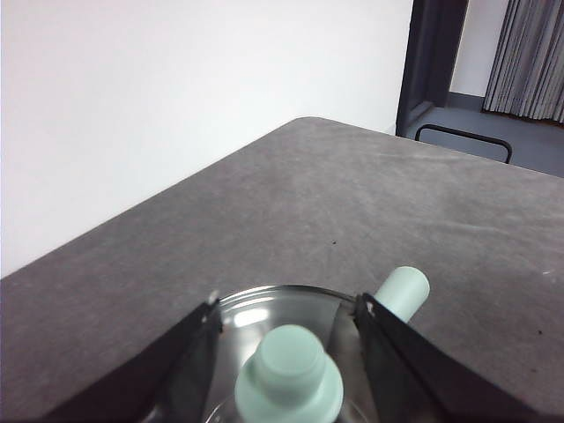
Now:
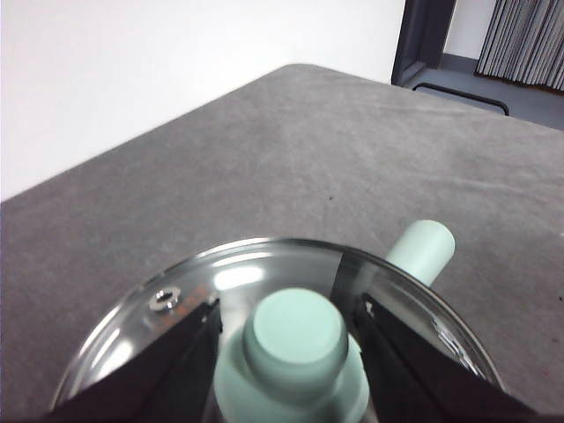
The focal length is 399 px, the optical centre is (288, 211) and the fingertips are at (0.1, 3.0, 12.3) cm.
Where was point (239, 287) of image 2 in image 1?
[253, 327]
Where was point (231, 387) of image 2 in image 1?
[247, 396]
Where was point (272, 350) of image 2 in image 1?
[273, 367]
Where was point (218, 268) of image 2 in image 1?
[237, 309]
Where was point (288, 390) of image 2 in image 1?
[285, 395]
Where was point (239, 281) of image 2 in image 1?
[253, 322]
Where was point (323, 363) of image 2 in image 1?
[309, 376]
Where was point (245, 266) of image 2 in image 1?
[257, 308]
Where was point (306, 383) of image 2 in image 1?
[297, 389]
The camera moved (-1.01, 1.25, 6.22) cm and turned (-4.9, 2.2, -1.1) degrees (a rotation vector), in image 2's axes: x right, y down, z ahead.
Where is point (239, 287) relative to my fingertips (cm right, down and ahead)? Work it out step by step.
Match in image 1: (253, 327)
Lens distortion: small
Corrected for the turn = (253, 327) rotated by (4.9, -2.2, 1.1) degrees = (237, 290)
Parallax in y = 290 - 287 = 3 px, too small to triangulate
Depth: about 18.8 cm
Right of the camera = (x - centre x) * depth / focal length = (239 - 288) * 18.8 / 399 = -2.3 cm
Down from the camera = (y - centre y) * depth / focal length = (287 - 211) * 18.8 / 399 = 3.6 cm
Offset = (right, down, depth) - fingertips = (-2.3, 3.6, 18.8) - (0.1, 3.0, 12.3) = (-2.4, 0.6, 6.5) cm
Between the fingers? no
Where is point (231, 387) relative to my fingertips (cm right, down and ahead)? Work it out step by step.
Match in image 1: (247, 396)
Lens distortion: small
Corrected for the turn = (247, 396) rotated by (4.9, -2.2, 1.1) degrees = (230, 356)
Parallax in y = 356 - 387 = -31 px
Pixels from centre = 356 - 211 = 145 px
Depth = (focal length * move down - pixels from centre * move ahead) / parallax = (399 * 1.25 - 145 * 6.22) / (-31) = (498.75 - 901.9) / (-31) = -403.15 / (-31) = 13.0 cm
Right of the camera = (x - centre x) * depth / focal length = (231 - 288) * 13.0 / 399 = -1.9 cm
Down from the camera = (y - centre y) * depth / focal length = (387 - 211) * 13.0 / 399 = 5.7 cm
Offset = (right, down, depth) - fingertips = (-1.9, 5.7, 13.0) - (0.1, 3.0, 12.3) = (-2.0, 2.7, 0.7) cm
Between the fingers? no
